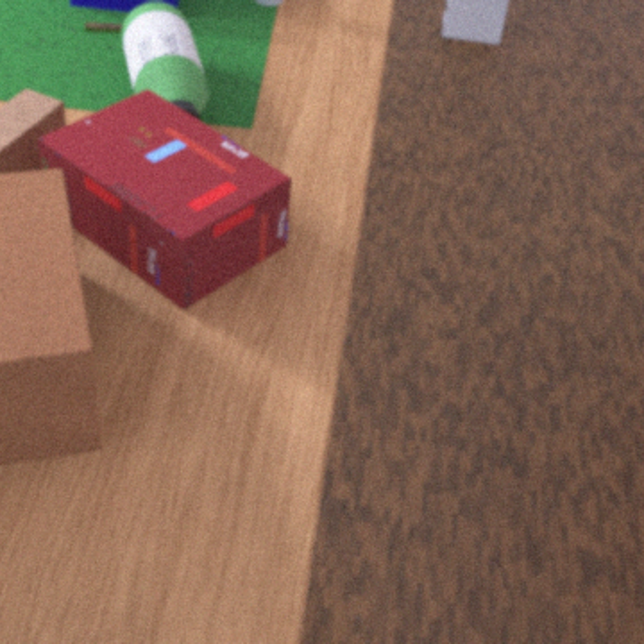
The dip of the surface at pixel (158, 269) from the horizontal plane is 90°.
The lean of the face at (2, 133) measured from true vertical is 89°.
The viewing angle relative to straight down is 46°.
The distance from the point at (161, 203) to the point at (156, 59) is 18 cm.
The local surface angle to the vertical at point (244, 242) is 0°.
